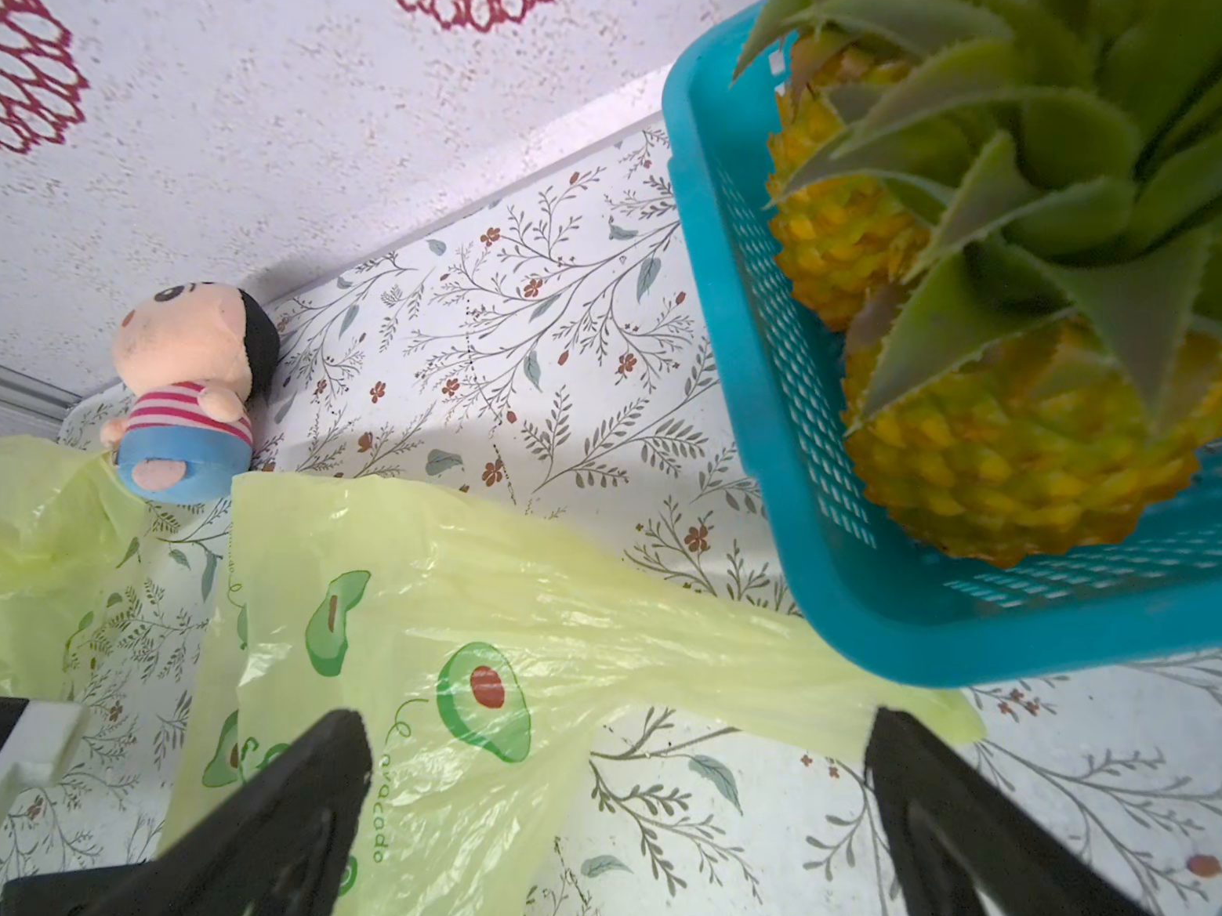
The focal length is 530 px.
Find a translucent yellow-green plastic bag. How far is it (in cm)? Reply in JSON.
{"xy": [23, 524], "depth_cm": 38.4}
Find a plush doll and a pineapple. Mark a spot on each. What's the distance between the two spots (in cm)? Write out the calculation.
Plush doll: pixel (200, 342), depth ≈ 40.4 cm
Pineapple: pixel (1046, 155), depth ≈ 8.8 cm
Gap in the image plane ≈ 39.5 cm
Depth gap = 40.4 − 8.8 = 31.6 cm
Straight-line distance = √(gap in the image plane² + depth gap²) = √(39.5² + 31.6²) = 50.6 cm
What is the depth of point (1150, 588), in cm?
12.0
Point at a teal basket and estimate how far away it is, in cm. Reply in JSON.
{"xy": [963, 628], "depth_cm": 13.0}
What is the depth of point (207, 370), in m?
0.409
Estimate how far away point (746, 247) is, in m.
0.222
